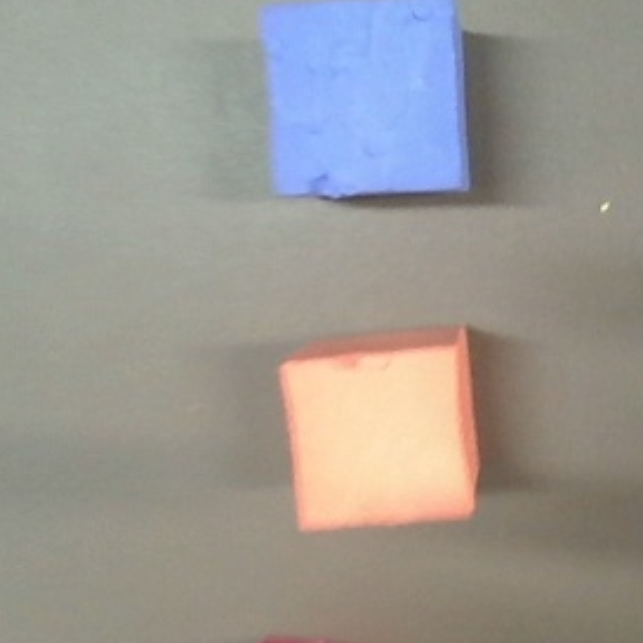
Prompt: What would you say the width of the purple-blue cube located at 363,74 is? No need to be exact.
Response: I'd say 6 cm.

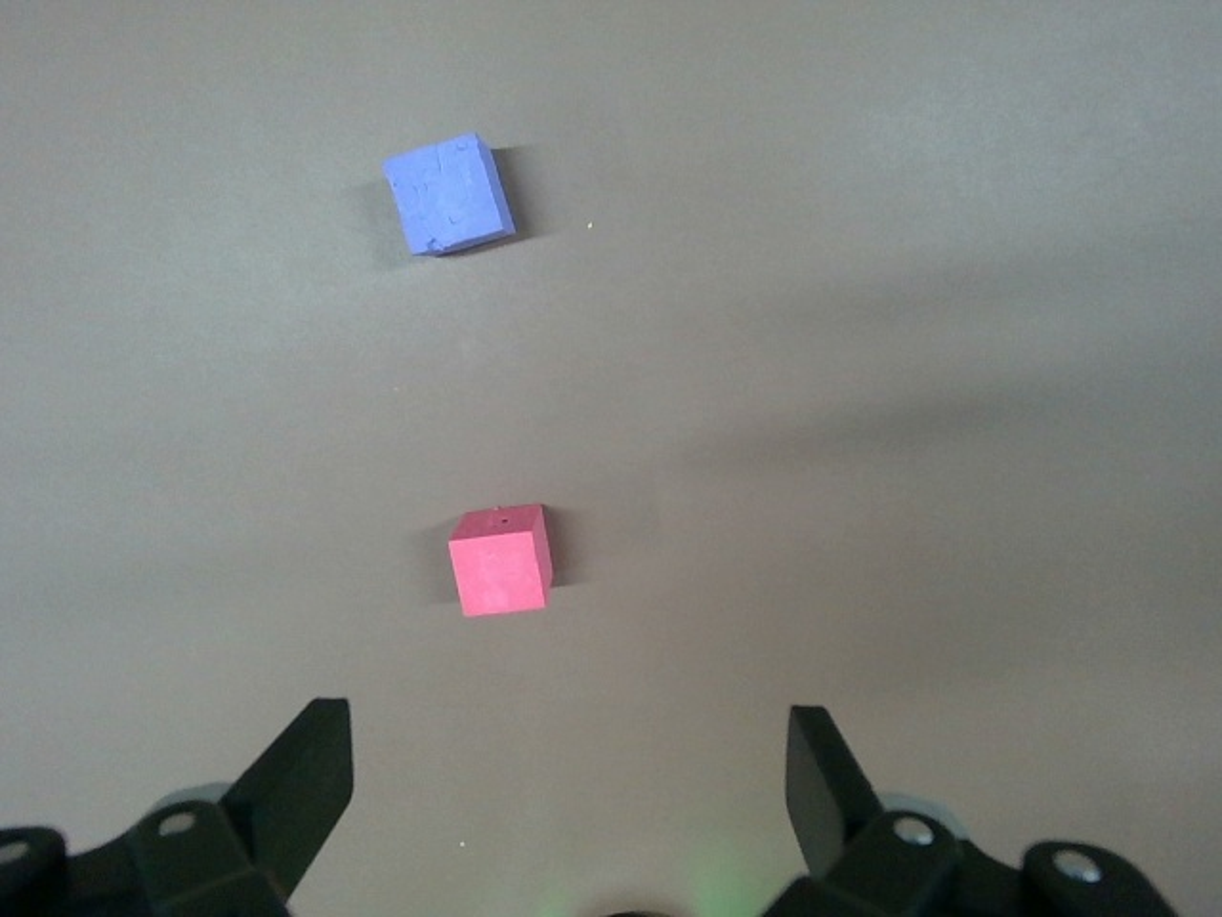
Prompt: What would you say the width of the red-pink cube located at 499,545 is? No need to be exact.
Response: I'd say 7 cm.

